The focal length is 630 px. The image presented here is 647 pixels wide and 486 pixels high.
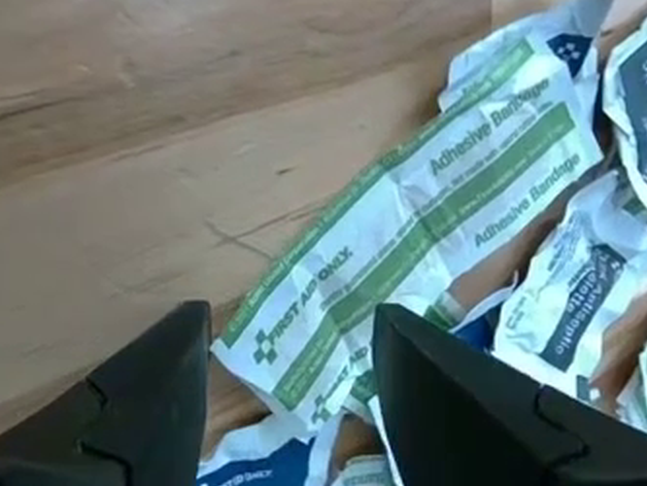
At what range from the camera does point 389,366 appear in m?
0.10

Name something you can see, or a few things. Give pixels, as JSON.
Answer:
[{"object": "green-and-white strip", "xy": [422, 230]}]

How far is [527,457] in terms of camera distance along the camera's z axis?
63mm

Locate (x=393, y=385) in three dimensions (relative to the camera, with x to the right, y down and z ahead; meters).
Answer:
(0.010, 0.021, 0.096)

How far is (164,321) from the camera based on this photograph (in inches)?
3.58

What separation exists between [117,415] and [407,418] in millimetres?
43

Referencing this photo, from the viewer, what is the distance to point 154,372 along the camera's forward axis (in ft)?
0.24

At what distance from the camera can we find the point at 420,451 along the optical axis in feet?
0.29

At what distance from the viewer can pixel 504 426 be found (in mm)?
67

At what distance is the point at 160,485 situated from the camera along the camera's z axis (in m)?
0.07

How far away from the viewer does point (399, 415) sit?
0.09 meters

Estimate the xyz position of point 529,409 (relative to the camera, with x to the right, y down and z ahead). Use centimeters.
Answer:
(2.1, 1.8, 7.1)
